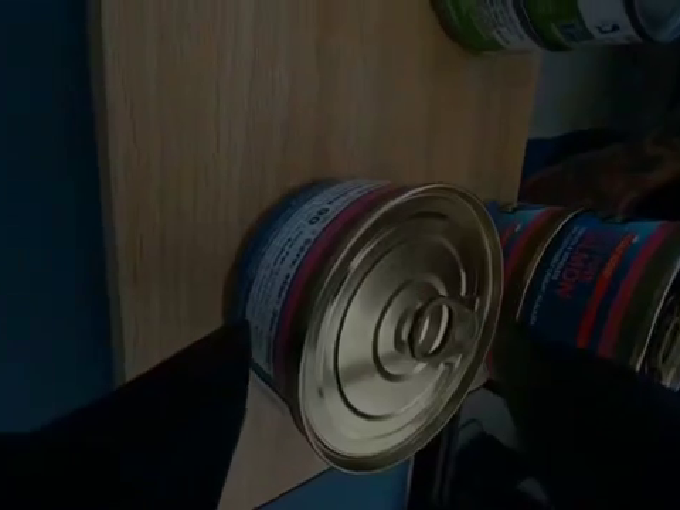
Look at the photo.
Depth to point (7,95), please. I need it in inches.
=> About 5.1 in.
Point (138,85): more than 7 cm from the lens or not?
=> Yes.
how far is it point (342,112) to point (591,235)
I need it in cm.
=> 9.8 cm or so.
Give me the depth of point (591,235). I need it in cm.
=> Maybe 16.6 cm.
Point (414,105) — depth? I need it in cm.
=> Point (414,105) sits about 17.8 cm away.
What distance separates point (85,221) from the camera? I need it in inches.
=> Its depth is about 5.9 in.
